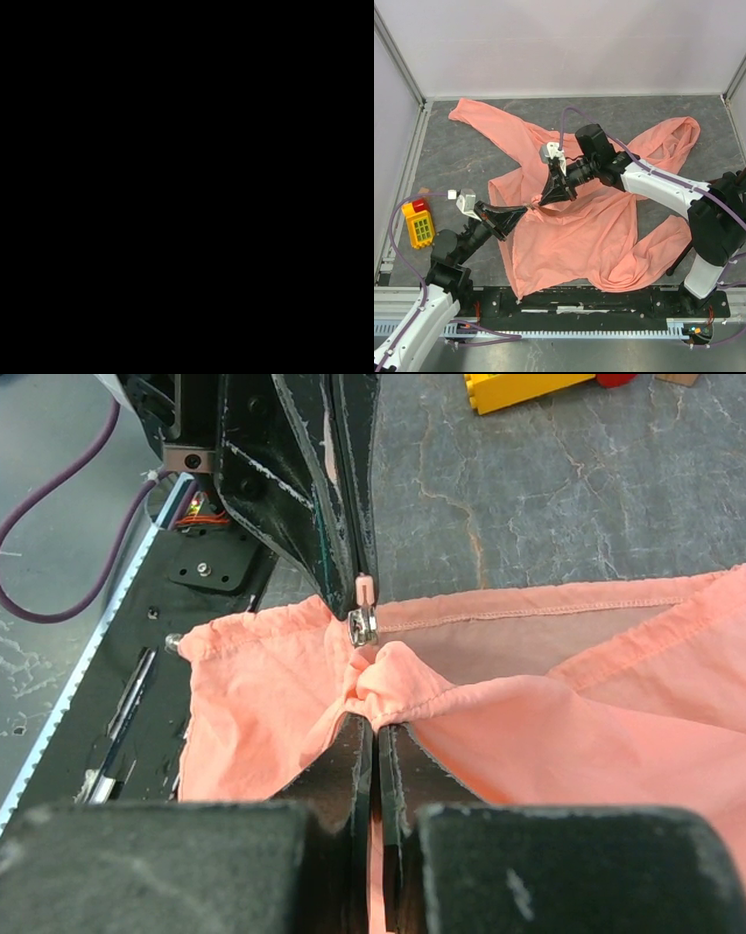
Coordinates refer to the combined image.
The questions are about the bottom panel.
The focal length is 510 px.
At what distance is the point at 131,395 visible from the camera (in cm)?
31.8

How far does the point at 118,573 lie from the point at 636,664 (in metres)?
0.41

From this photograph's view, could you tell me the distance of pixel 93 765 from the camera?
1.181 ft

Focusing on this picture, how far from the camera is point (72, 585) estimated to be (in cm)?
43.8

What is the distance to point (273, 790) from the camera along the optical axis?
31.9 centimetres

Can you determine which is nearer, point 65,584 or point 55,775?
point 55,775

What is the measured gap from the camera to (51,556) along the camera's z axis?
0.46m

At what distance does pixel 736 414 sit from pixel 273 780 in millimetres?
437

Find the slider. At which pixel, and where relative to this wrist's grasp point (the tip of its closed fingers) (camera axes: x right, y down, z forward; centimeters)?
(363, 622), offset (-0.4, -2.7, 1.1)

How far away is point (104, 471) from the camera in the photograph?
49.3 cm

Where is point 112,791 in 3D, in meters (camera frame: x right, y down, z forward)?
(-0.181, 0.096, 0.351)

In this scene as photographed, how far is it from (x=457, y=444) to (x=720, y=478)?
0.20 meters

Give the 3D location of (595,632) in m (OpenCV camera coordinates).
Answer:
(0.147, -0.014, 0.330)

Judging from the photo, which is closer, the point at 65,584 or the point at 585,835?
the point at 585,835

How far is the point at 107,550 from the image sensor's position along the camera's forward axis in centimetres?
44.7

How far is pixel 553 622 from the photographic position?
1.106 ft

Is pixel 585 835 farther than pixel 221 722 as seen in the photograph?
No

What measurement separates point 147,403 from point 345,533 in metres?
0.23

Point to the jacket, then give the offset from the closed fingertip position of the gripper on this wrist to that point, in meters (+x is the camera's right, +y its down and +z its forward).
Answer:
(376, 717), offset (0.000, -0.002, -0.025)
